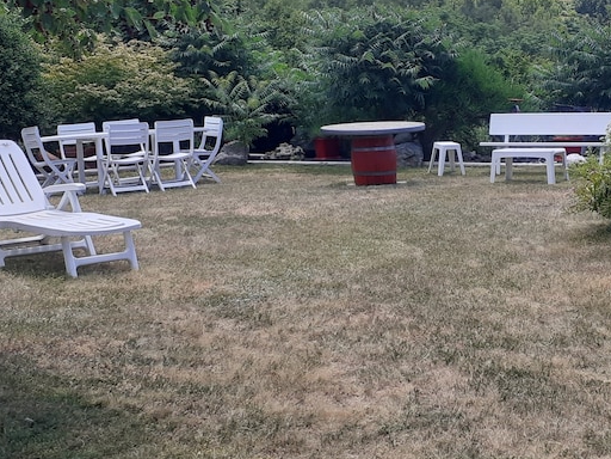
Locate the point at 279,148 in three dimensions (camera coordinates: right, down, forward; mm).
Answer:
(-394, -1319, 16228)

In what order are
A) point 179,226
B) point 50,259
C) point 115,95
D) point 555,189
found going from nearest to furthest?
point 50,259 < point 179,226 < point 555,189 < point 115,95

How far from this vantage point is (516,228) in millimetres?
8341

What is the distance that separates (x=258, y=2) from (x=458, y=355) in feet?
104

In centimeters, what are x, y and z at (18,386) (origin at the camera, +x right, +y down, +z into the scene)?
(-120, 66, 447)

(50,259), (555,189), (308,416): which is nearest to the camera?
(308,416)

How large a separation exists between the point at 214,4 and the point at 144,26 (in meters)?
0.56

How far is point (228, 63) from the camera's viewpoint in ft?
51.8

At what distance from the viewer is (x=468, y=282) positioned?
630 cm

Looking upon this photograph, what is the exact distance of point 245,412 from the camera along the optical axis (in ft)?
13.4

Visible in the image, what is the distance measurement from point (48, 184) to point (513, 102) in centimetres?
733

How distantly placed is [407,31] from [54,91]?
5076mm

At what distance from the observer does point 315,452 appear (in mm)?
3618

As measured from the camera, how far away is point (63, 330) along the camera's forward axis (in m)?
5.47

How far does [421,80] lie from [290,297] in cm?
858

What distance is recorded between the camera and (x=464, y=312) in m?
5.54

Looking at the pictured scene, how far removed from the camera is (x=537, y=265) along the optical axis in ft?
22.1

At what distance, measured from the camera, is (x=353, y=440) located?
371 centimetres

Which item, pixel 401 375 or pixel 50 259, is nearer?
pixel 401 375

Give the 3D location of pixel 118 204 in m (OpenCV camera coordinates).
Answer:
(-1.90, -0.27, 10.64)

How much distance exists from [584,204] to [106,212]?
186 inches

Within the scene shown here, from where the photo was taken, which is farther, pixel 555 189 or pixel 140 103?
pixel 140 103

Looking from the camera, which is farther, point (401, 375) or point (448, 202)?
point (448, 202)
